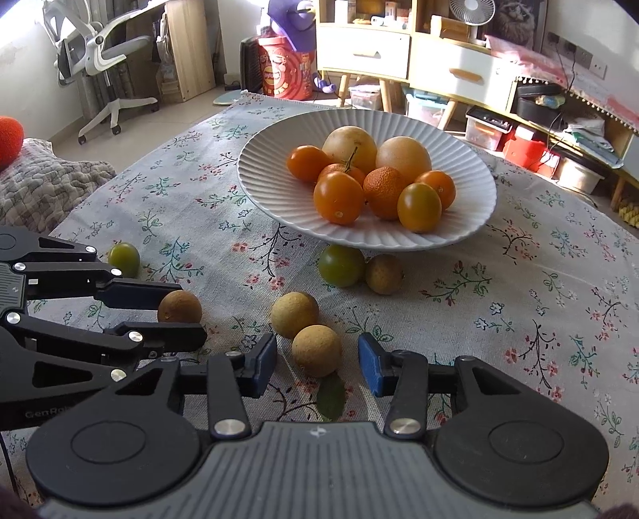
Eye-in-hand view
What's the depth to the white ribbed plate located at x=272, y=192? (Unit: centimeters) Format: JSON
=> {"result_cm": 15.6}
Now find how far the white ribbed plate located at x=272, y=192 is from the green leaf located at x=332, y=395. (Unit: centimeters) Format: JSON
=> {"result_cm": 10.7}
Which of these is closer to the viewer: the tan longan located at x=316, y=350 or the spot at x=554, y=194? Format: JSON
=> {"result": "tan longan located at x=316, y=350"}
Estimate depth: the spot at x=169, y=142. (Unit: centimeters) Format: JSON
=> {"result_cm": 25.6}
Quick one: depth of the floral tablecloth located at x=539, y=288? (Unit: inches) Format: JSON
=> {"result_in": 5.5}
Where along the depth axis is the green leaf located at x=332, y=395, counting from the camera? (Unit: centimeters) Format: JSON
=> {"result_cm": 11.1}
